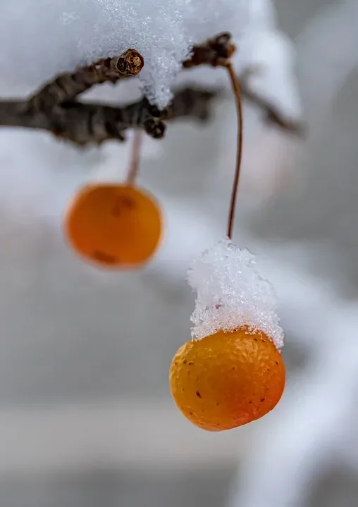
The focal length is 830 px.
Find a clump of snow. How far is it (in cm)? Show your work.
Pixel: (232, 293)
Opposite edges: (201, 255), (278, 347)
Apparent size = sqrt((278 - 201)^2 + (347 - 255)^2) = 120 px
Real size ≈ 1.4 cm
Distance from the camera = focal length * real size / apparent size = 830 * 1.4 / 120 = 9.7 cm
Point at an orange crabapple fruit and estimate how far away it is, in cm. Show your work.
Pixel: (227, 378)
Opposite edges: (173, 395), (282, 362)
Apparent size = sqrt((282 - 173)^2 + (395 - 362)^2) = 114 px
Real size ≈ 1.3 cm
Distance from the camera = focal length * real size / apparent size = 830 * 1.3 / 114 = 9.5 cm
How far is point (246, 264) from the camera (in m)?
0.10
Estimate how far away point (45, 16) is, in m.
0.10
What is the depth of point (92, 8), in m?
0.09
